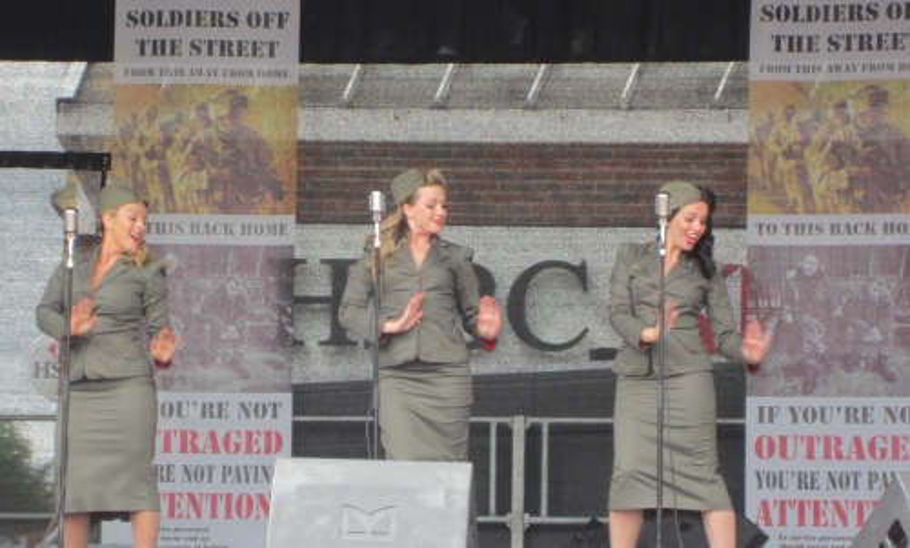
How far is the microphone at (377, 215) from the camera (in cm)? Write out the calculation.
Edges: (377, 190), (377, 247)
True size across the view ≈ 18.9 cm
Size in the image = 247 - 190 = 57 px
Focal length ≈ 3050 px
Depth = focal length × true size / size in the image = 3050 × 18.9 / 57 = 1011.3 cm
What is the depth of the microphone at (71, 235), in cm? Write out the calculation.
Edges: (70, 208), (70, 268)
True size across the view ≈ 19.8 cm
Size in the image = 268 - 208 = 60 px
Depth = focal length × true size / size in the image = 3050 × 19.8 / 60 = 1006.5 cm
